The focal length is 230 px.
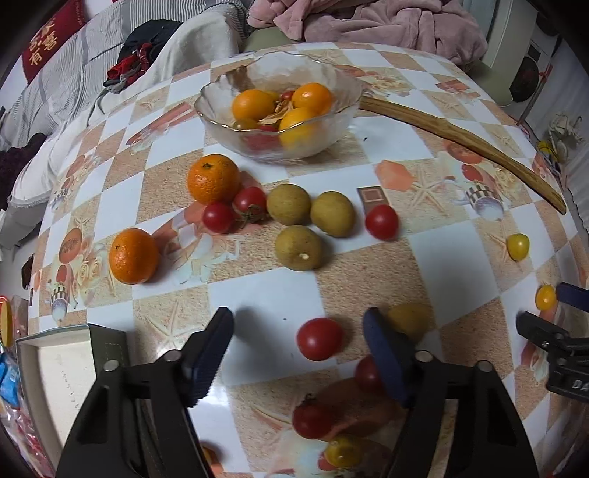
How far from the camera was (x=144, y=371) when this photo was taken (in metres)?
0.064

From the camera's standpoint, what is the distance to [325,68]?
156 millimetres

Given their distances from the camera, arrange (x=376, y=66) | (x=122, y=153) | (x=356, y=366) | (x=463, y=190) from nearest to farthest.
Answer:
(x=356, y=366) < (x=463, y=190) < (x=122, y=153) < (x=376, y=66)

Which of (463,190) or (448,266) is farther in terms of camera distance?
(463,190)

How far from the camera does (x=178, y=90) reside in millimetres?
230

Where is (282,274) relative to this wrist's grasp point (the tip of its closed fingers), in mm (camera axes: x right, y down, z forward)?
(-8, -21, 4)

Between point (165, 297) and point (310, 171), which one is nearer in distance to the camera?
point (165, 297)

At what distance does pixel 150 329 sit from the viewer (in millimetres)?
125

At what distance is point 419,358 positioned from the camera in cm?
6.9

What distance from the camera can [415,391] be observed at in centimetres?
5.8

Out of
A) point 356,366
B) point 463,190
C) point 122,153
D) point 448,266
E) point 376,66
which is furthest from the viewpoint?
point 376,66

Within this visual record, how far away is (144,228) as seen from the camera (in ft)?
0.504

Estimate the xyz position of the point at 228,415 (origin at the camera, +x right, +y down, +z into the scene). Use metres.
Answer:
(-0.041, 0.097, 0.104)

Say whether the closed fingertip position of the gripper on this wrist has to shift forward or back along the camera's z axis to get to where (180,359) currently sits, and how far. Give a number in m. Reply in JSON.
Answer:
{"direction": "back", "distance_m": 0.061}

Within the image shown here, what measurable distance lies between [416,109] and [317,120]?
0.549ft

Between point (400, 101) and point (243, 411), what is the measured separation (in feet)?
1.040

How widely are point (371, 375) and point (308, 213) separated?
0.098 meters

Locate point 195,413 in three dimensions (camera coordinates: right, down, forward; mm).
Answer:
(-63, 101, 104)

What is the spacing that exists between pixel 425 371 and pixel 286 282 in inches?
3.56

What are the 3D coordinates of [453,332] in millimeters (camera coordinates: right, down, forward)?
(100, 52, 113)

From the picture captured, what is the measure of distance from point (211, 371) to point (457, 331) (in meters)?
0.143

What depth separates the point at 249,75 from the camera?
16.8cm

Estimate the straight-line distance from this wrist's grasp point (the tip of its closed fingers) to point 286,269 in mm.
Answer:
25

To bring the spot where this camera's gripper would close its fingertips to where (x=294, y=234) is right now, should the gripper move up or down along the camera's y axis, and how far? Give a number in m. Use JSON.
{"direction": "up", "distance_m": 0.043}

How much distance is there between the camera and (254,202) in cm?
13.4

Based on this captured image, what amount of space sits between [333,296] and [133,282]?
0.426 feet

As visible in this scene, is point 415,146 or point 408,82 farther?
point 408,82
